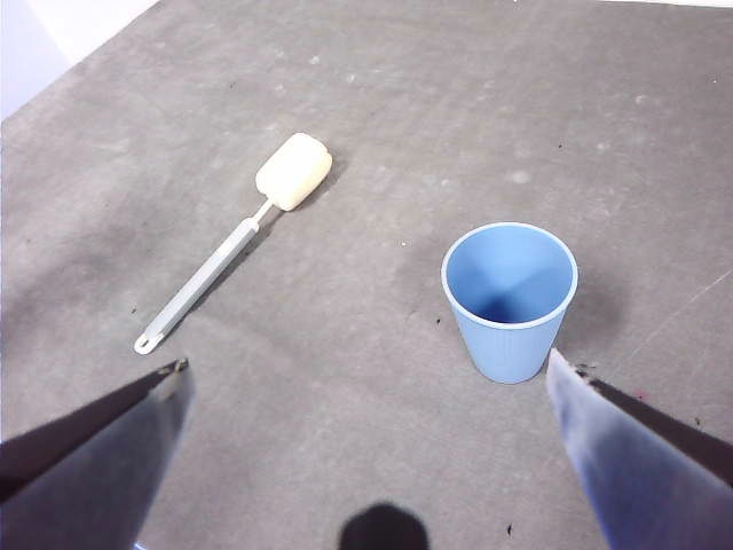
The cup is on the left or the right of the end effector? -> Right
The brush handle is on the left or the right of the end effector? -> Left
Forward distance along the approach axis, fingertips to the cup? Say it as you would aloud. -> Nine inches
How deep is the brush handle relative to the fingertips, in the gripper's pointing direction? Say it as you would aloud. -> Thirteen inches
